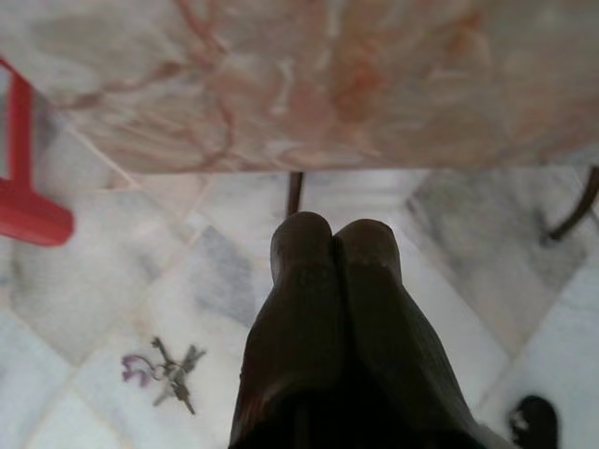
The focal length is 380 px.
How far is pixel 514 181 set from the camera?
27.29 inches

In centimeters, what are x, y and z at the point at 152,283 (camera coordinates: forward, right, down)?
(67.9, -27.1, 11.2)

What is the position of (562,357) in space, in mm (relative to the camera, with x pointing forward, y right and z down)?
(623, 438, 228)

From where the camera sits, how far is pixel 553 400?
61.0 centimetres

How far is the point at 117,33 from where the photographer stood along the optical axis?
0.245 meters

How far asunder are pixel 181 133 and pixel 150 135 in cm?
3.2

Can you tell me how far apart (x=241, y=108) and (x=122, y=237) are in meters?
0.473

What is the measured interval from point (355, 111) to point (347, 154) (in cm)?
8.7

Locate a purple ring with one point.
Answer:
(167, 372)

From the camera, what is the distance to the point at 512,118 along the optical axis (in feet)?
1.170

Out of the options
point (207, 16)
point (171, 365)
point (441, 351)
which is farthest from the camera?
point (171, 365)

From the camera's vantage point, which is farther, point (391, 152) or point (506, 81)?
point (391, 152)

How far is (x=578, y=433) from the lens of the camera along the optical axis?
1.949ft

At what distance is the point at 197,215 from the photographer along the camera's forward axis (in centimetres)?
70.1

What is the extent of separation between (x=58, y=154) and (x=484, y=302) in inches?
33.60

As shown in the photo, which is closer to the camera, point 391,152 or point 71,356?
point 391,152

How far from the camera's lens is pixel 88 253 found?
69.1cm

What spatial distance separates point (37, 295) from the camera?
2.235 ft
